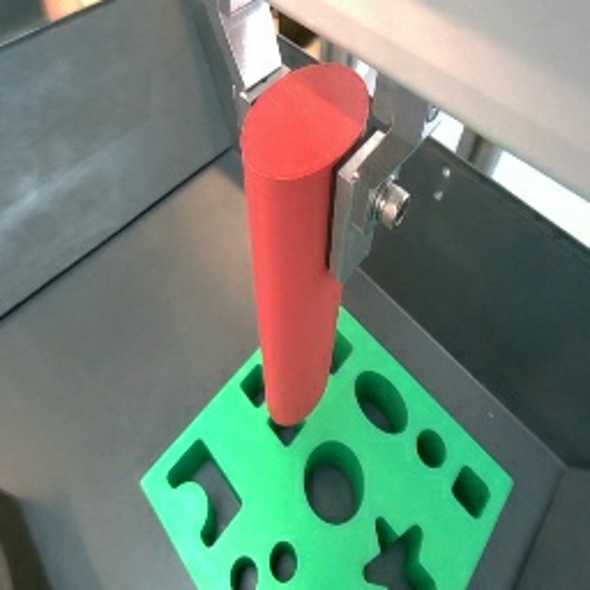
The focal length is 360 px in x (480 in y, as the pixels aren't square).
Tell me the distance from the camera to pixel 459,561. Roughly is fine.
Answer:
11 inches, roughly.
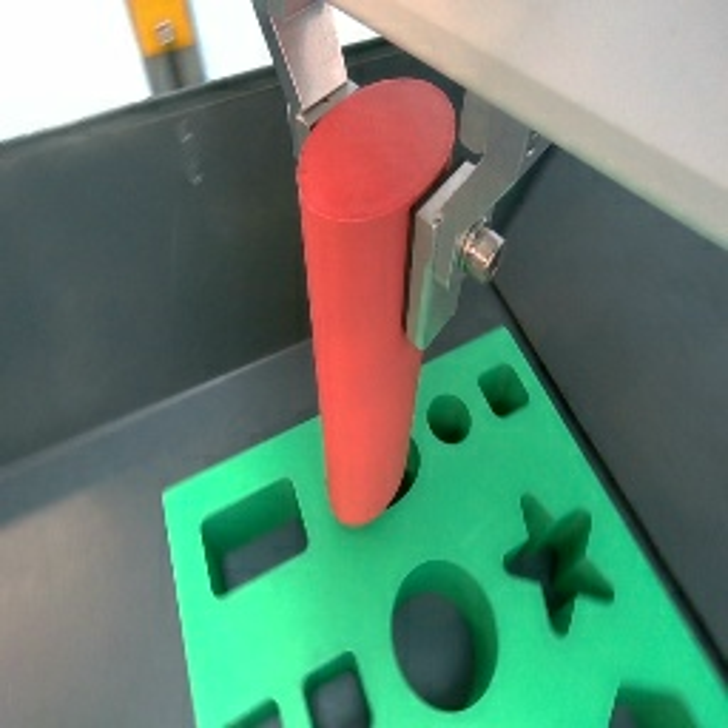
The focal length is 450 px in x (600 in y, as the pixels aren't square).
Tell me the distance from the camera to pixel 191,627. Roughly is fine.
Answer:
9 inches, roughly.
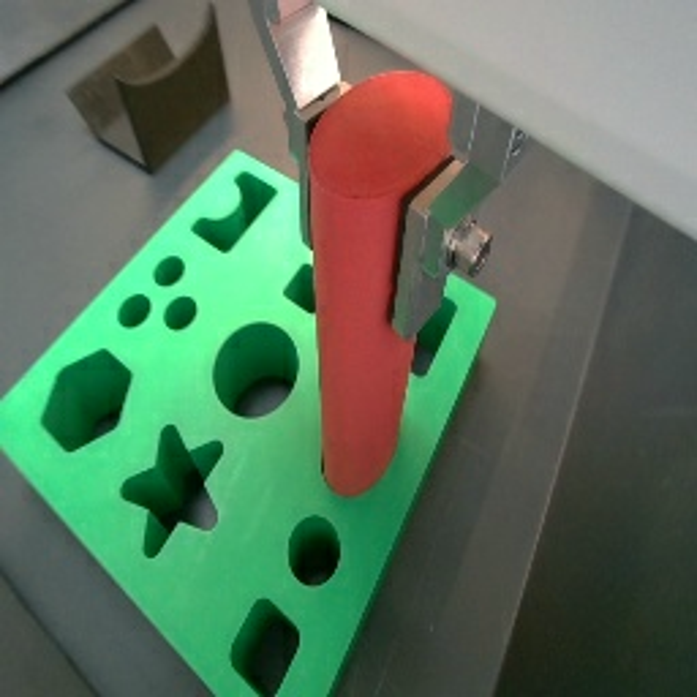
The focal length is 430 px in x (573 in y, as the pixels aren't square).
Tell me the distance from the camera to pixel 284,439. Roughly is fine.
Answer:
10 inches, roughly.
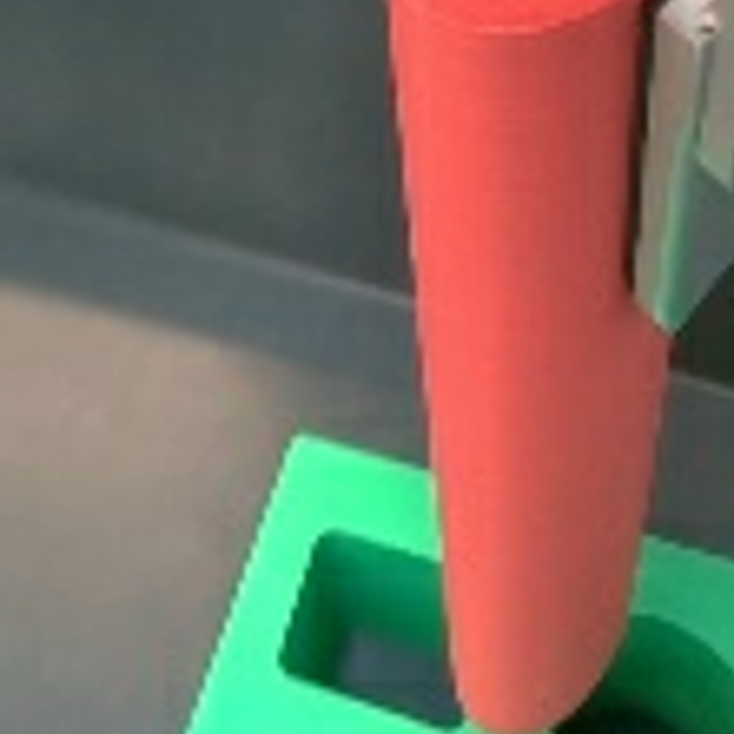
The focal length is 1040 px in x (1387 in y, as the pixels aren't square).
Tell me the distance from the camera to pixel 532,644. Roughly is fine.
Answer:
7 inches, roughly.
